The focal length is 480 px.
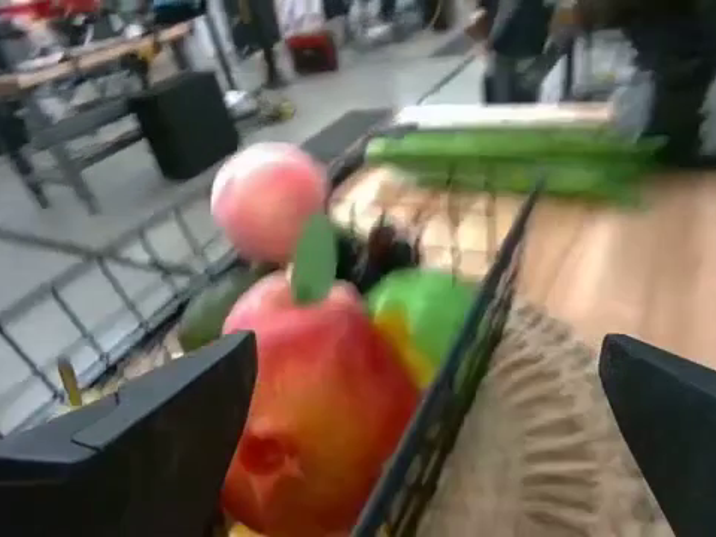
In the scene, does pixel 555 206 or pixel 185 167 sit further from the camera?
pixel 185 167

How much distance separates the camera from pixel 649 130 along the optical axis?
19.27 inches

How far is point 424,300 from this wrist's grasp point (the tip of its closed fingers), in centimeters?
15.2

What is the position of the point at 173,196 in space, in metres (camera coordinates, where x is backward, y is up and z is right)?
(-3.013, 0.437, -1.107)

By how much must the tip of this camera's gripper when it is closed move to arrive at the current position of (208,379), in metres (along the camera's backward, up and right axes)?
(0.024, 0.001, -0.044)

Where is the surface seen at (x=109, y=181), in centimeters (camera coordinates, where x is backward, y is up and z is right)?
(-349.3, 60.7, -172.1)

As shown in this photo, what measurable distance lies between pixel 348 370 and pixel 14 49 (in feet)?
12.56

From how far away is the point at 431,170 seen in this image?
549mm

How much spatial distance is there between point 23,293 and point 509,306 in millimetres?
2630

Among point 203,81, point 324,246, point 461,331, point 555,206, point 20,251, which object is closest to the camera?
point 461,331

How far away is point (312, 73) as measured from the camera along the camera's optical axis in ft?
15.81

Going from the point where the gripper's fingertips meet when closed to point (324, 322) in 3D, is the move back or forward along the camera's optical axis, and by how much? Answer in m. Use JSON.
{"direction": "forward", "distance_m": 0.051}

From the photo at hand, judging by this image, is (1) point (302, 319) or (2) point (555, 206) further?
(2) point (555, 206)

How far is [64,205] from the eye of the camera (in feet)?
10.83

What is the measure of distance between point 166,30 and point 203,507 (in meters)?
3.96

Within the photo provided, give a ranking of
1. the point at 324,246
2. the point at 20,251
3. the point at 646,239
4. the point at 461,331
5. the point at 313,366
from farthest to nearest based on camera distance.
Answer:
1. the point at 20,251
2. the point at 646,239
3. the point at 324,246
4. the point at 461,331
5. the point at 313,366

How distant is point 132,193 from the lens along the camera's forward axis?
319.0 cm

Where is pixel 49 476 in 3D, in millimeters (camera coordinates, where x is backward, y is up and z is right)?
(-53, -22, -32)

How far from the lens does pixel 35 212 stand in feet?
10.78

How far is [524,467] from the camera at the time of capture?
0.25 m

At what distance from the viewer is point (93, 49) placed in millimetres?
3097

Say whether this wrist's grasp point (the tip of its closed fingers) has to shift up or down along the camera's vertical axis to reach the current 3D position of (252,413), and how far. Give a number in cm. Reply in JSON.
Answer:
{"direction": "down", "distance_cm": 2.3}

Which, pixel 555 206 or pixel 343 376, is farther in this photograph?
pixel 555 206

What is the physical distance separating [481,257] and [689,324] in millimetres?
172

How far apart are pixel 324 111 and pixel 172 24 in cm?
123.5

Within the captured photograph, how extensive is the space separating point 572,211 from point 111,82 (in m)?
3.97

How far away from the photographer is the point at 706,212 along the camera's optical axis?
1.328 feet
